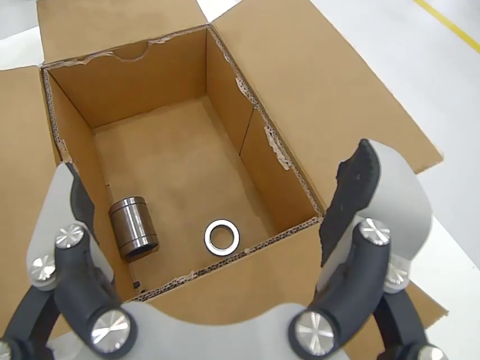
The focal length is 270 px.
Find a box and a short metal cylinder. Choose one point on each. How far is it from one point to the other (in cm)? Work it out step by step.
Box: pixel (236, 117), depth ≈ 40.3 cm
Short metal cylinder: pixel (132, 223), depth ≈ 35.9 cm
Gap in the image plane ≈ 20.2 cm
Depth gap = 40.3 - 35.9 = 4.4 cm
Total distance = √(gap in the image plane² + depth gap²) = √(20.2² + 4.4²) = 20.7 cm
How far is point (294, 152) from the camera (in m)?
0.29
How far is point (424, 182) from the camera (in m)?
1.18
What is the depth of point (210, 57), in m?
0.41
